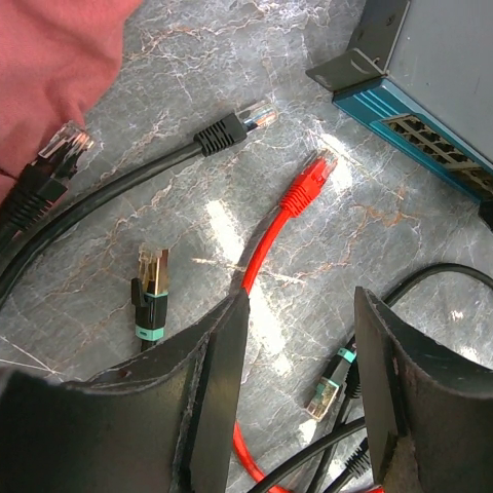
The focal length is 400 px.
Does the direction the gripper faces take it within 2 inches of the red cloth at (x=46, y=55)? Write 1 for yes and 0 for no.
0
Going 1.6 inches along the direction the fingers point: short of the red cloth still? Write 1 for yes and 0 for no.
1
